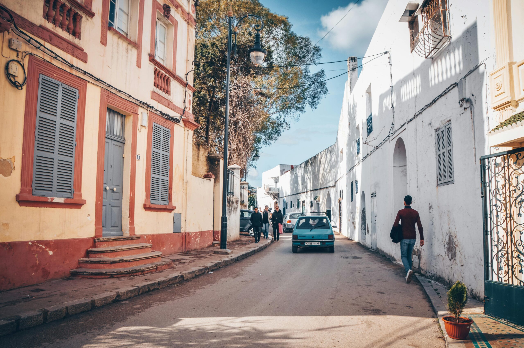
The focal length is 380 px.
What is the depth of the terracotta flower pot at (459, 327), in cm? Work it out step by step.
Edges: (443, 321), (473, 321)
Actual size: about 35.9 cm
Apparent size = 473 - 443 = 30 px
Distance = focal length * actual size / apparent size = 380 * 35.9 / 30 = 454.7 cm
